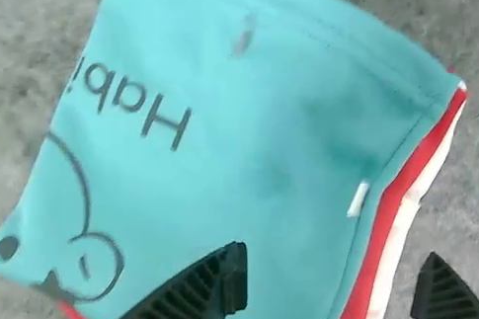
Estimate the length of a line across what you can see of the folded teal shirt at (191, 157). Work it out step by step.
Real span ≈ 17.3 cm
Edge pixels: (60, 96), (400, 255)
Span in pixels = √((400 − 60)² + (255 − 96)²) = 375 px
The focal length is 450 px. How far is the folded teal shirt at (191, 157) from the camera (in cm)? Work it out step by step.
Distance = focal length × real span ÷ span in pixels = 450 × 17.3 ÷ 375 = 20.8 cm
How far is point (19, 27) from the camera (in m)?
0.207
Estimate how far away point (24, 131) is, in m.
0.216
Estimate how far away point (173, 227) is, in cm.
19.2
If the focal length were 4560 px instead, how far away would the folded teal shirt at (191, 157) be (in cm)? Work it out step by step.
Distance = focal length × real span ÷ span in pixels = 4560 × 17.3 ÷ 375 = 210.4 cm
